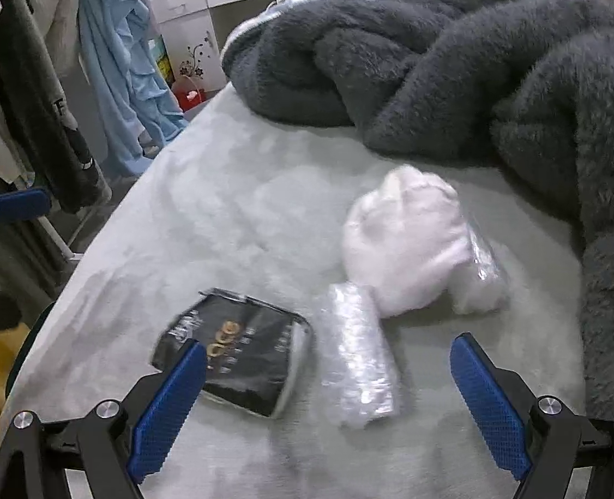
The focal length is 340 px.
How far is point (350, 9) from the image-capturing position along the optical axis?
0.252 meters

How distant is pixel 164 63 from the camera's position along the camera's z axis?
1409 mm

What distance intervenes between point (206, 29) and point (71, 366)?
163.7cm

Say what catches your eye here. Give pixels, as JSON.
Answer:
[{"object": "clear plastic roll", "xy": [361, 358]}]

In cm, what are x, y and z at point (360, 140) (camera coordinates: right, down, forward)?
(5.0, -10.3, 30.5)

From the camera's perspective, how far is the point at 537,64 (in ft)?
0.465

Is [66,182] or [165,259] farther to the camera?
[66,182]

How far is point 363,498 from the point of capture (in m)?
0.113

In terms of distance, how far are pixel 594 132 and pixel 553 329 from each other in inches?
4.29

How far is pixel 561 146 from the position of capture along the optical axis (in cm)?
14.7

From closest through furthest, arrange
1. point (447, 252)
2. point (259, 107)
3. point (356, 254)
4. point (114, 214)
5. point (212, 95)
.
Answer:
point (447, 252)
point (356, 254)
point (114, 214)
point (259, 107)
point (212, 95)

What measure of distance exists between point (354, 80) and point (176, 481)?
0.314m

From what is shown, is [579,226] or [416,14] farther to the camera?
[416,14]

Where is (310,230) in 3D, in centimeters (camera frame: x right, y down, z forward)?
(0.2, -1.3, 22.9)

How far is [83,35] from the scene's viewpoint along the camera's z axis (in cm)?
73.0

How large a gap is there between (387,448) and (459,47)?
24.5cm

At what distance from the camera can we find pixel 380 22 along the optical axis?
0.836 feet

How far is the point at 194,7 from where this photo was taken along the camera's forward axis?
47.67 inches
